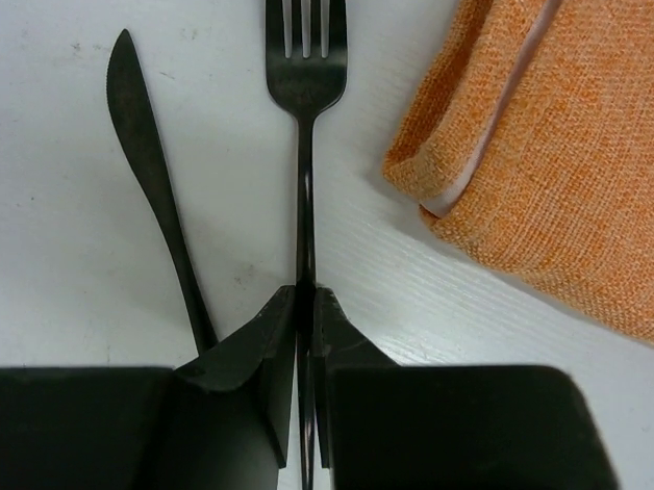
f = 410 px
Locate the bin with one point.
This photo doesn't show any bin.
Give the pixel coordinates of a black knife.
(x=149, y=192)
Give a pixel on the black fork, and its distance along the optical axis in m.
(x=304, y=151), 0.138 m
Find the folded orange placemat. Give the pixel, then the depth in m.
(x=545, y=172), 0.115 m
